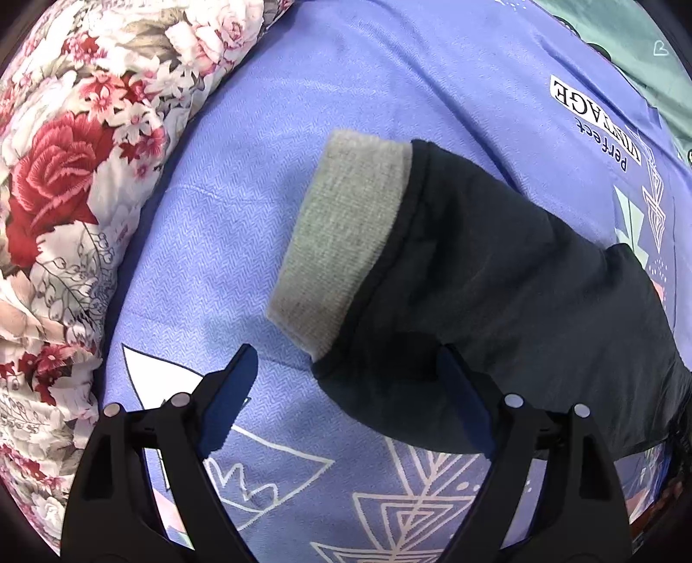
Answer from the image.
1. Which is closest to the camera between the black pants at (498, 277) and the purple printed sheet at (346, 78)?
The black pants.
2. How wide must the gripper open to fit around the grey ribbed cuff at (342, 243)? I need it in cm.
3.4 cm.
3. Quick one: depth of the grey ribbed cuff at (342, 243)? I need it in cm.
9.9 cm.
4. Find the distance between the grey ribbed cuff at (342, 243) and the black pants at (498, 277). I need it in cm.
7.4 cm.
